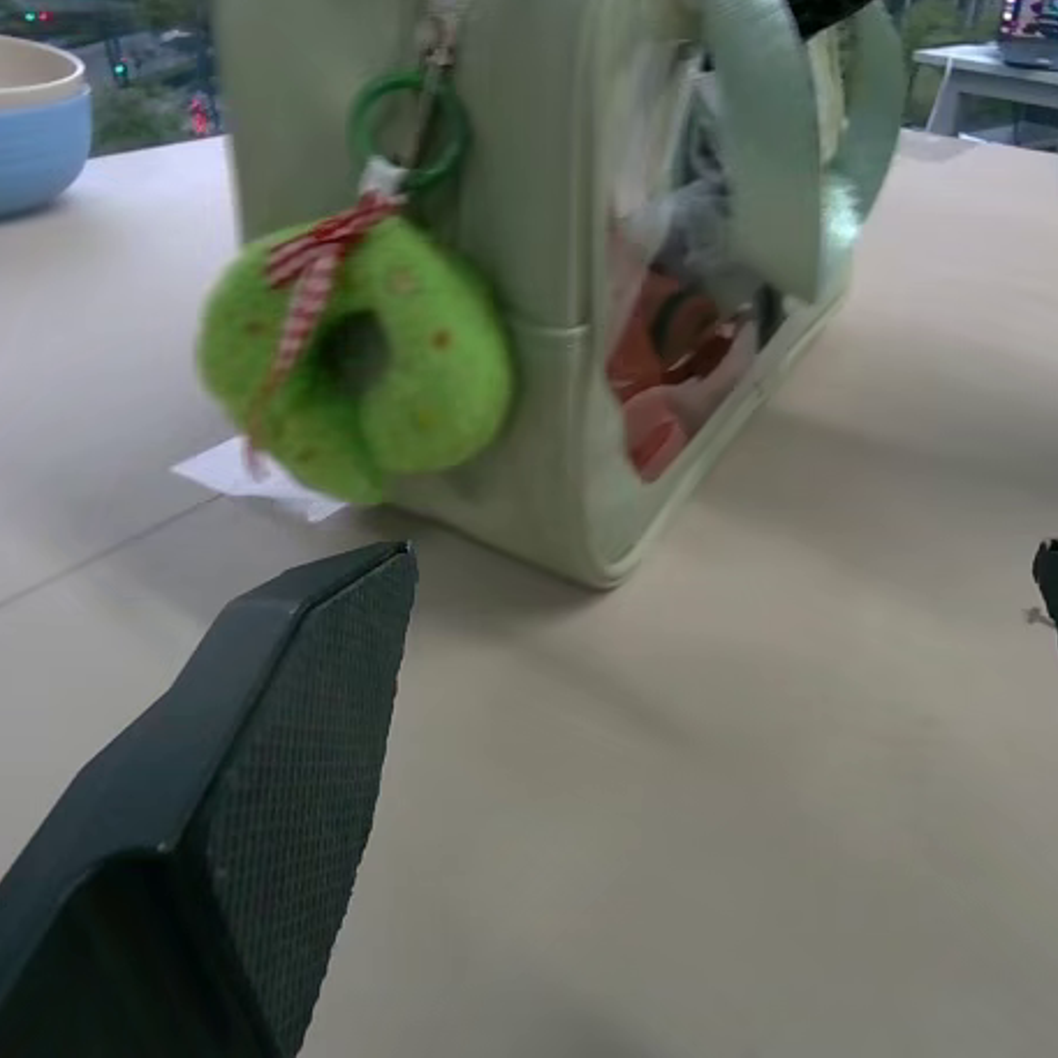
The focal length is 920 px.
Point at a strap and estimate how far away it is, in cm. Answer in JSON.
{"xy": [818, 225], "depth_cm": 20.6}
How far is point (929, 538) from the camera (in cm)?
25.0
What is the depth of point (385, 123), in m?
0.18
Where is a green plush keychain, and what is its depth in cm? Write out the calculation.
Position in the image: (422, 399)
Edge pixels: (203, 322), (472, 273)
Span in the image = sqrt((472 - 203)**2 + (322 - 273)**2) = 273 px
Real span ~ 5.9 cm
Distance = focal length * real span / span in the image = 920 * 5.9 / 273 = 19.9 cm
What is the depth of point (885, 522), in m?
0.26
